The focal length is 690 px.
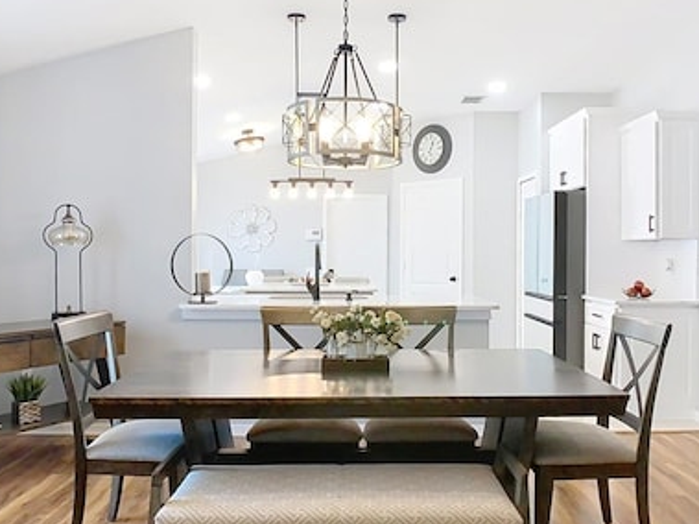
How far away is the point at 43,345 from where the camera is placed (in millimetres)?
3848

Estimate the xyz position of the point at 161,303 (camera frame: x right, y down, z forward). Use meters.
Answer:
(-1.25, 0.28, 4.59)

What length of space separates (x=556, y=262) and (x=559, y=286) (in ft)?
0.64

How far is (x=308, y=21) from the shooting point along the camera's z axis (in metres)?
4.56

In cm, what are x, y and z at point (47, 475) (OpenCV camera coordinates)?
(-164, 116, 375)

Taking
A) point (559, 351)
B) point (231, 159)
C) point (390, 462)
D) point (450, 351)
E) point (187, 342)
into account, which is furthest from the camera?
point (231, 159)

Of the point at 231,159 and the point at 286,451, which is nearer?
the point at 286,451

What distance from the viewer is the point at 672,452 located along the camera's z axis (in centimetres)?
412

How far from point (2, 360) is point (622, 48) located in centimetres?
472

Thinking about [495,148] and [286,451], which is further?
[495,148]

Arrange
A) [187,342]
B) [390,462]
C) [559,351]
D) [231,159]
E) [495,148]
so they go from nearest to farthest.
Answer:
[390,462], [187,342], [559,351], [495,148], [231,159]

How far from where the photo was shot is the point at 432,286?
7832mm

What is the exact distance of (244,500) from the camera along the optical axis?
2058mm

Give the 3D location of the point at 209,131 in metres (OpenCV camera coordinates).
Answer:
(-1.54, -1.43, 7.61)

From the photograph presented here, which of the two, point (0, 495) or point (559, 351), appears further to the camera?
point (559, 351)

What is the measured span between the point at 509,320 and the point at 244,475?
5446mm

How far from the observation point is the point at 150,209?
463 centimetres

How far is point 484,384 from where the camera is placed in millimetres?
2405

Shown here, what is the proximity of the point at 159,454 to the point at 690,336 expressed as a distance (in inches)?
152

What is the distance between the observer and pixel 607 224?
5390mm

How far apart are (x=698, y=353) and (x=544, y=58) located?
252cm

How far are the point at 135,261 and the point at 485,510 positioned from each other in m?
3.26

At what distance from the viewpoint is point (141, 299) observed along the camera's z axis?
4.59m
